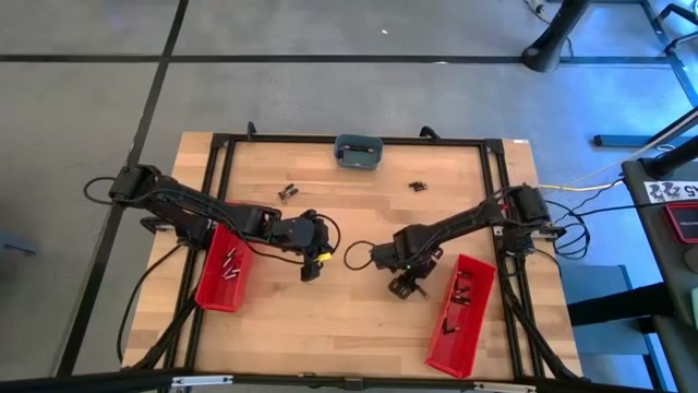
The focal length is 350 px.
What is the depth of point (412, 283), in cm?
91.9
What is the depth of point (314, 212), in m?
0.90
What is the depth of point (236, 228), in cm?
73.2
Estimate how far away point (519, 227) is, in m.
0.69
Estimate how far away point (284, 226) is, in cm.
72.2
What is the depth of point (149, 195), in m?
0.67
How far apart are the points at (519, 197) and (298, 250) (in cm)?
50.3
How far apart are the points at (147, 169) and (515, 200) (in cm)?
75.5
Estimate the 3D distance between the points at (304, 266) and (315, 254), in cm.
4.0
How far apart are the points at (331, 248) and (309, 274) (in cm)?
12.1
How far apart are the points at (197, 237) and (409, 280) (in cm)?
57.1
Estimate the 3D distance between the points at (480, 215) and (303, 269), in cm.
41.9
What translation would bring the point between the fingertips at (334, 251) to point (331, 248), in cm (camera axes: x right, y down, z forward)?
-0.8, -1.1, -1.5
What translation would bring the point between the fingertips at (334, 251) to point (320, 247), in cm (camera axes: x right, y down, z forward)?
-3.3, -2.1, -6.3
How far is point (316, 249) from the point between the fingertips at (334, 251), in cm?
8.2
